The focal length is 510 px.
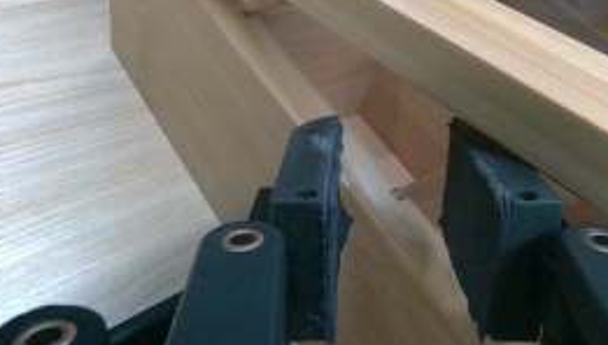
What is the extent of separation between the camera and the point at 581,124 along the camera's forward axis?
0.225 feet

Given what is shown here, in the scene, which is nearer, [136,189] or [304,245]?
[304,245]

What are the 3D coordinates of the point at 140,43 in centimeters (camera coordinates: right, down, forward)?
(-6.2, -5.0, 19.6)

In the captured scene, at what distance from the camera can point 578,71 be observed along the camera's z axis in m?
0.076

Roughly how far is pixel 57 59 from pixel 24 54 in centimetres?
1.2

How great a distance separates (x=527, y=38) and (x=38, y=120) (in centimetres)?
18.0

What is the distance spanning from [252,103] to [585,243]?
0.090 meters

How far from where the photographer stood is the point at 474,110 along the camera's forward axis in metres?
0.082

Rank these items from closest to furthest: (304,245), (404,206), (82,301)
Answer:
(304,245), (404,206), (82,301)

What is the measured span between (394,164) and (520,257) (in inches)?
5.72

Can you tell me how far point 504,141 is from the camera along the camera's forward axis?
79mm

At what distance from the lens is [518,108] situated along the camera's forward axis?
0.075 m

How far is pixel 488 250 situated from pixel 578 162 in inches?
0.74

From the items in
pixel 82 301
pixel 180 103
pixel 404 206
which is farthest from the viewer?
pixel 180 103

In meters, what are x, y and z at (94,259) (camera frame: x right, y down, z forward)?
(-0.066, 0.028, 0.169)

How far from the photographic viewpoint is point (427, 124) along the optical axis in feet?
0.645

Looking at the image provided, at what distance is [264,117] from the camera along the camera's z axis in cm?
12.9

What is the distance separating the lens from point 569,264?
63mm

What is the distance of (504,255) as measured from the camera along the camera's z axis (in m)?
0.071

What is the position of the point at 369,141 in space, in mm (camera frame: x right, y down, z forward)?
(29, -14, 221)

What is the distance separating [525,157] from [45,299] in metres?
0.144

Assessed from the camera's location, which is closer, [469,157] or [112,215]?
[469,157]

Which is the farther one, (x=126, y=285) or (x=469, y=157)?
(x=126, y=285)
